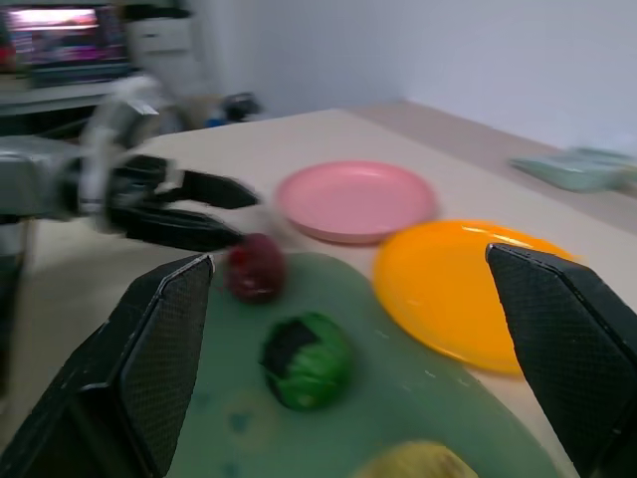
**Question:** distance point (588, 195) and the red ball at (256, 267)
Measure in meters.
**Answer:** 0.459 m

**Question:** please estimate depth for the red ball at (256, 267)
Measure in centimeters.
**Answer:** 31.8 cm

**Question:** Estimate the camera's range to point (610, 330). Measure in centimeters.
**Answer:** 6.1 cm

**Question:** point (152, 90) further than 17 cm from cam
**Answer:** yes

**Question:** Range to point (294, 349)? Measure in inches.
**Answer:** 9.3 in

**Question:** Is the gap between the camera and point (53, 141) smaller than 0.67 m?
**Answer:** yes

